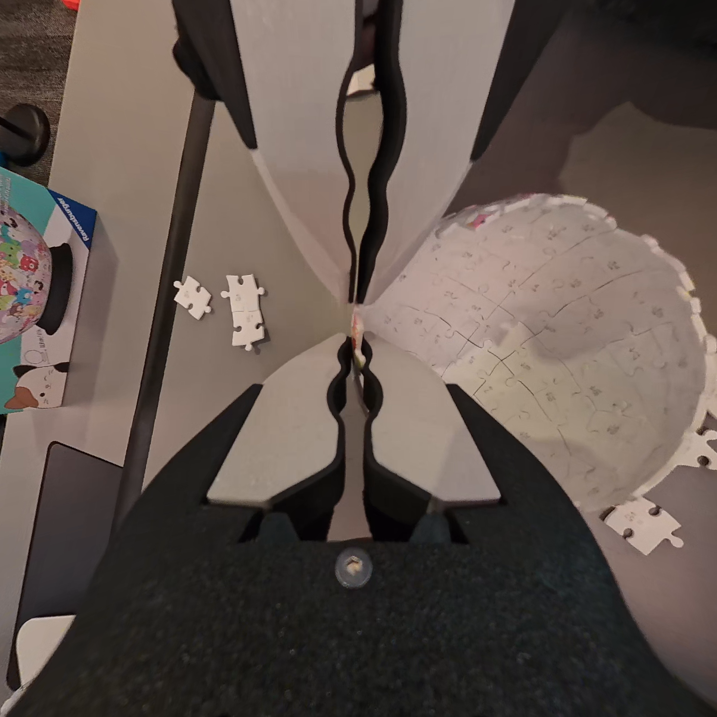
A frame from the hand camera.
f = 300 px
Prompt: Depth reading at the spot at (542, 373)?
A: 32.0 centimeters
B: 17.6 centimeters
Response: B

Prompt: The spot at (492, 430) vs the spot at (205, 676): how much deeper into the scene is the first?
A: 5.9 centimeters
B: 4.1 centimeters
Response: B

Prompt: how much further back is the spot at (667, 142) compared to the spot at (362, 254)
A: 7.3 centimeters
B: 1.8 centimeters
C: 2.8 centimeters
D: 4.5 centimeters
Response: A

Prompt: Which is farther from the spot the photo was taken from, the spot at (231, 473) or the spot at (124, 74)?
A: the spot at (231, 473)
B: the spot at (124, 74)
Response: B

Prompt: How far is the spot at (667, 142) from the spot at (231, 473)?
A: 95.6 centimeters
B: 28.5 centimeters
C: 52.2 centimeters
Response: B

Prompt: If you measured straight from the spot at (124, 74) to the spot at (362, 254) with a ruler, what would you get?
A: 35.8 centimeters
B: 74.8 centimeters
Response: A

